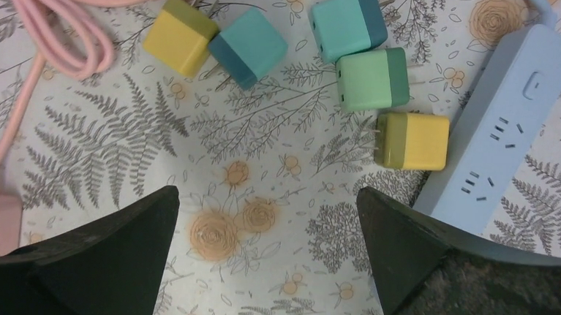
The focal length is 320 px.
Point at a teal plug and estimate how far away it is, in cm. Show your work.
Location: (347, 21)
Endpoints: (314, 35), (381, 12)
Span in pixels = √((381 − 314)² + (35 − 12)²) = 71 px
Actual span ≈ 4.8 cm
Distance from the camera = focal length × actual span ÷ span in pixels = 320 × 4.8 ÷ 71 = 21.6 cm
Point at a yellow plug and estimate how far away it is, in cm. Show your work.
Location: (183, 31)
Endpoints: (155, 20), (209, 54)
Span in pixels = √((209 − 155)² + (54 − 20)²) = 64 px
Actual span ≈ 4.3 cm
Distance from the camera = focal length × actual span ÷ span in pixels = 320 × 4.3 ÷ 64 = 21.5 cm
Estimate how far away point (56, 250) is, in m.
0.074
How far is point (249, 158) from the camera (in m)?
0.256
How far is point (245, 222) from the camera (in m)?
0.262
